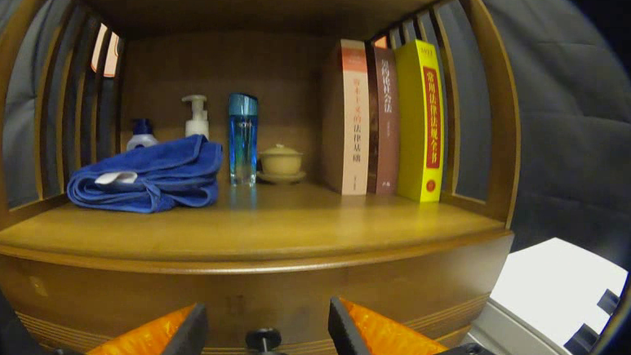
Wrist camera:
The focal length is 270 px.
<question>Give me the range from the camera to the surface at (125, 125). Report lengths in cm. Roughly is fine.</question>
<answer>Around 45 cm</answer>
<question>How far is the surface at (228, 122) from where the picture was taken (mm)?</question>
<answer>Around 471 mm</answer>
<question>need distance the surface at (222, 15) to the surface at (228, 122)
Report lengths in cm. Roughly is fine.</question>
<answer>Around 26 cm</answer>
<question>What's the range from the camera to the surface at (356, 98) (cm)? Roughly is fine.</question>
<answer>Around 40 cm</answer>
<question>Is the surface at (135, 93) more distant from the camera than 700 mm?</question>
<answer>No</answer>
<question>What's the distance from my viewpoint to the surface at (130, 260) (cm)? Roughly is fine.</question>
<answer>Around 15 cm</answer>
